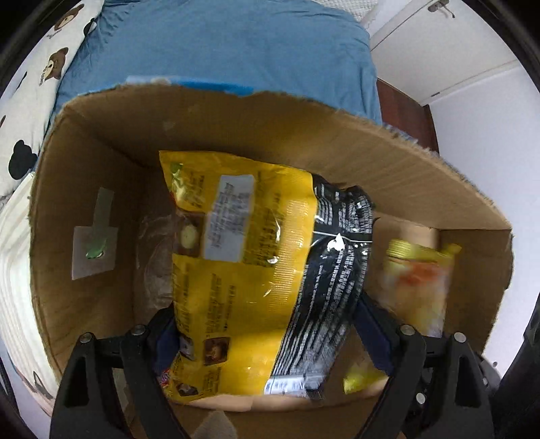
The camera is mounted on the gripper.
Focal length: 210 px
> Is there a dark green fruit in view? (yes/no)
No
